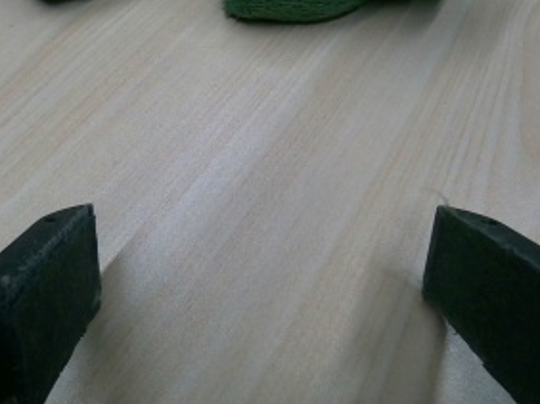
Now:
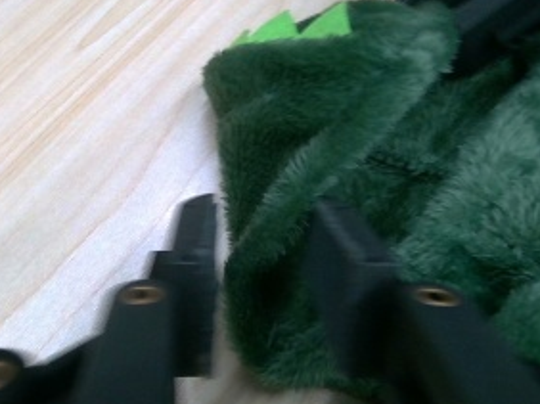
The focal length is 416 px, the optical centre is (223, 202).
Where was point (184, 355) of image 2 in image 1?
on the gripper
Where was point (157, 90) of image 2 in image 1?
out of view
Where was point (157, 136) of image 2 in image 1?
out of view
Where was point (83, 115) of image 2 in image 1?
out of view
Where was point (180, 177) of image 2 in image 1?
out of view
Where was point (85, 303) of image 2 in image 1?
out of view
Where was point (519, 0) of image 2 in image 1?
out of view
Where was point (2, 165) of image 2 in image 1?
out of view
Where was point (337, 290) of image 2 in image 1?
on the gripper
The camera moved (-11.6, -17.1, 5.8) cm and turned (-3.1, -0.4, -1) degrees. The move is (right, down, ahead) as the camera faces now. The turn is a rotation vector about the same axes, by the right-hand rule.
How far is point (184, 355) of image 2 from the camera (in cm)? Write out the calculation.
Same point in image 1: it moves with the camera, so can't triangulate
Depth ≈ 7.4 cm
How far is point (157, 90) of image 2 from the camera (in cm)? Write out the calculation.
Same point in image 1: out of view, so can't triangulate
Depth ≈ 15.2 cm
